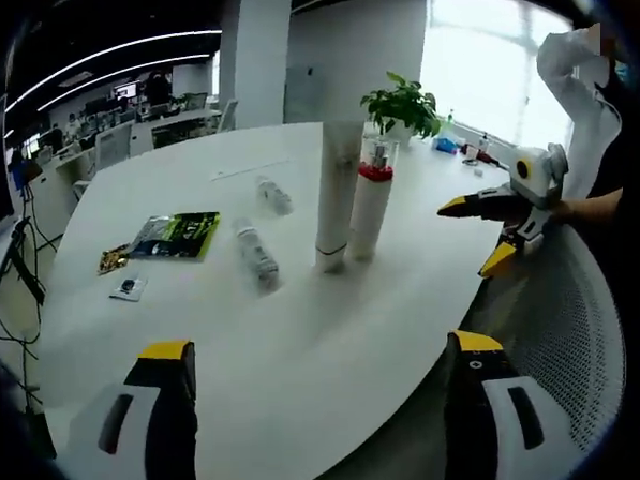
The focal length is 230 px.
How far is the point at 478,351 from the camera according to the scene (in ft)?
0.239

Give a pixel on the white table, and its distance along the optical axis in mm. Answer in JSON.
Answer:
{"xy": [293, 351], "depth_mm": 206}

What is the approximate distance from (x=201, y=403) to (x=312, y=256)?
0.237 meters

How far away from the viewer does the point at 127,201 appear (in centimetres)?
41.2

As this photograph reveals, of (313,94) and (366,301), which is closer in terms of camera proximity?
(366,301)

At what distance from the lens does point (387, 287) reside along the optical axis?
0.283 metres

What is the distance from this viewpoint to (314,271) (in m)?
0.298

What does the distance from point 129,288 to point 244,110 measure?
2.926 meters

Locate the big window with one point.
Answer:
(486,73)

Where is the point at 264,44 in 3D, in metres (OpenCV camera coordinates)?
(-0.709, -2.487, 2.024)

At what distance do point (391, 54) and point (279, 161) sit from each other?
253.4 centimetres

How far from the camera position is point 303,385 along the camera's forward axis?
0.179 m

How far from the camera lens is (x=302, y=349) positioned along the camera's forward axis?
0.209 m

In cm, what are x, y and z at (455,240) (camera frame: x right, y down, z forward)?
(25.7, 0.3, 37.8)

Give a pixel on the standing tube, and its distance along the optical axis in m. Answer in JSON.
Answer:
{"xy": [336, 196], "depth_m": 0.230}

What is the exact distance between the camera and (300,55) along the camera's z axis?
9.117ft

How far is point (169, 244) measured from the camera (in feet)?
0.997

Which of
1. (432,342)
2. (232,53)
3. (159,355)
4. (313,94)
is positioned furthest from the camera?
(313,94)

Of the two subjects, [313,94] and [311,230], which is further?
[313,94]

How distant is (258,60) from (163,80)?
220.6 cm
